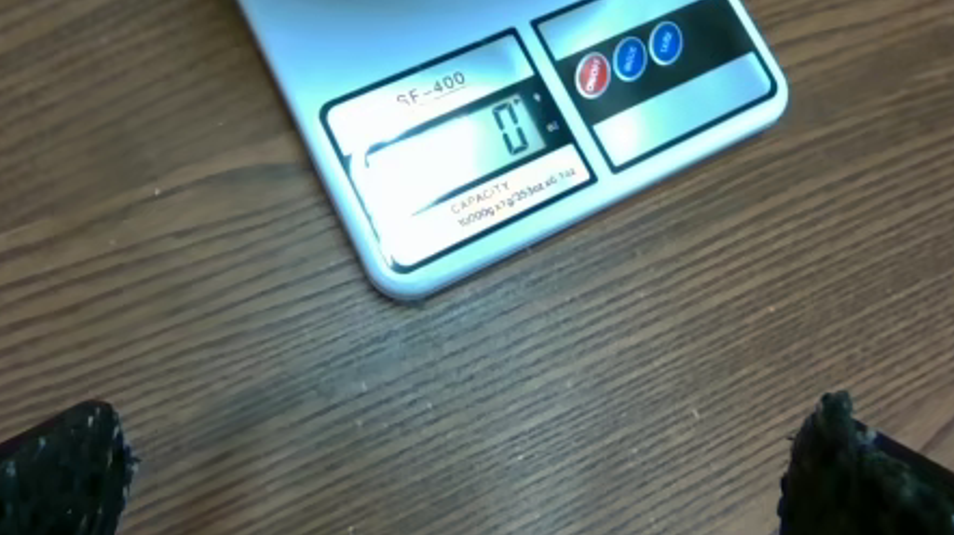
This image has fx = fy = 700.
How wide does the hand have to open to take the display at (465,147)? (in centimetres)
1.9cm
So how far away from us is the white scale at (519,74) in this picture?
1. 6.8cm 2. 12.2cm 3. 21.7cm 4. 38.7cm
3
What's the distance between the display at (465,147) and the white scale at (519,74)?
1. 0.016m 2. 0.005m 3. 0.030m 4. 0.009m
3
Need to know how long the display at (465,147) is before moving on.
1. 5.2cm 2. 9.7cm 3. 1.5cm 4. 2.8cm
1
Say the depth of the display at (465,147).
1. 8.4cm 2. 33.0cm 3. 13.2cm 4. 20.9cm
4
